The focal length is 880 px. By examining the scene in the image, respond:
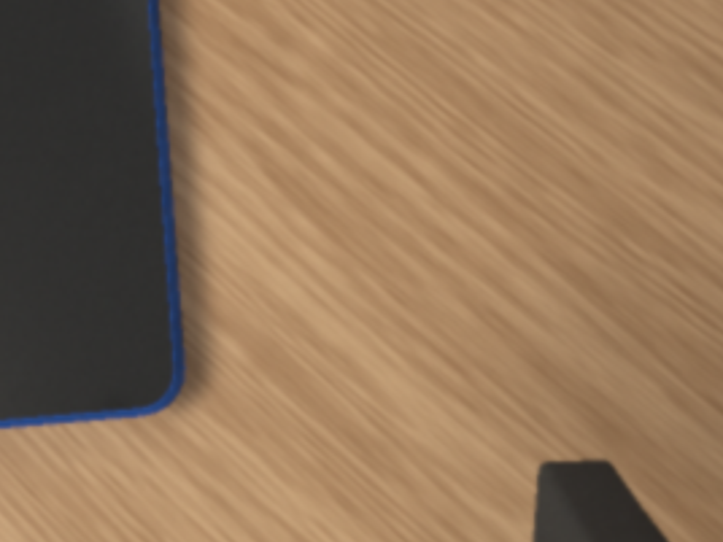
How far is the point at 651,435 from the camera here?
221 millimetres

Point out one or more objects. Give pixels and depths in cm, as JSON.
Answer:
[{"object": "phone", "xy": [20, 136], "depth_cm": 20.9}]

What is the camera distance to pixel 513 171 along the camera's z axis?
226 mm

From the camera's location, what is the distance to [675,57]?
0.233 meters

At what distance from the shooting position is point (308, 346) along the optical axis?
0.711ft

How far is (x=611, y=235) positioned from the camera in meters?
0.226

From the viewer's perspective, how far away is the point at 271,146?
222 millimetres
